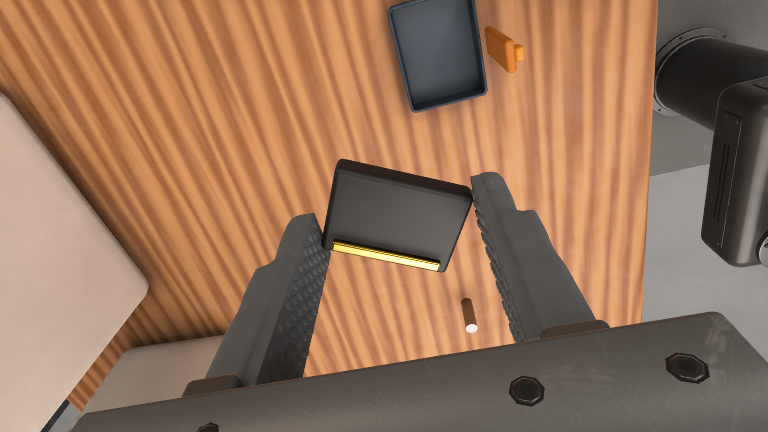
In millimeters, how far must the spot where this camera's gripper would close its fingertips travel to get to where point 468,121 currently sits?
344

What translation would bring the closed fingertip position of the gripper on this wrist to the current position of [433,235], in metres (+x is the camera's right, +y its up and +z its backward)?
(0.013, -0.007, 0.007)

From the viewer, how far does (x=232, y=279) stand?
598 mm

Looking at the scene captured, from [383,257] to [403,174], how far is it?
1.21 inches

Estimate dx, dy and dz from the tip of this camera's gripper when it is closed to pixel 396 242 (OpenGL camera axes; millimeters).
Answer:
(0, -9, 5)

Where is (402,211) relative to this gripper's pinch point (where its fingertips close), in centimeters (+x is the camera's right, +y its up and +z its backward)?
(0.2, 0.2, 1.2)

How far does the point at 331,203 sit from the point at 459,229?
1.79 inches

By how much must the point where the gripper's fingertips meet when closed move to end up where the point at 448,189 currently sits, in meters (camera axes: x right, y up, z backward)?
(0.017, 0.009, 0.014)

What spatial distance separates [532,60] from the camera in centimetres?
43.3

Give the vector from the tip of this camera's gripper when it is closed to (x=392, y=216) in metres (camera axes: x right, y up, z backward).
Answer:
(-0.002, 0.000, 0.011)

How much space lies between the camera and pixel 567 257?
0.560 metres

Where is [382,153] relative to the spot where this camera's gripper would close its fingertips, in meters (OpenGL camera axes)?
(-0.006, 0.074, -0.337)

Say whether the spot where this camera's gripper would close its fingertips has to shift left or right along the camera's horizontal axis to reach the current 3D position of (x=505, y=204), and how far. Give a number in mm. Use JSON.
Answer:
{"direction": "right", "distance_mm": 31}

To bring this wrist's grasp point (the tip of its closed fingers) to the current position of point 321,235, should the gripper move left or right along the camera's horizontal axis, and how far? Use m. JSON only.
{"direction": "left", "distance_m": 0.028}

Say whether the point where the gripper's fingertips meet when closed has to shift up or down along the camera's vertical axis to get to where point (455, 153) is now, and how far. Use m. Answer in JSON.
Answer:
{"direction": "up", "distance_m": 0.074}

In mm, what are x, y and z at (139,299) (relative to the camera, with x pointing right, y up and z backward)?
(-333, -114, -566)

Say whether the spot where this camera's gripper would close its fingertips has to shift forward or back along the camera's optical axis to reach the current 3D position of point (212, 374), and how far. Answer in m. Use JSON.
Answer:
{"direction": "back", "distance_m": 0.059}

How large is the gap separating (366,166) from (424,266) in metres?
0.042

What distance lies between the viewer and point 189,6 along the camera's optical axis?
1.368 feet

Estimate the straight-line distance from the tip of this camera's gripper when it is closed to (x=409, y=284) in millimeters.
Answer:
450
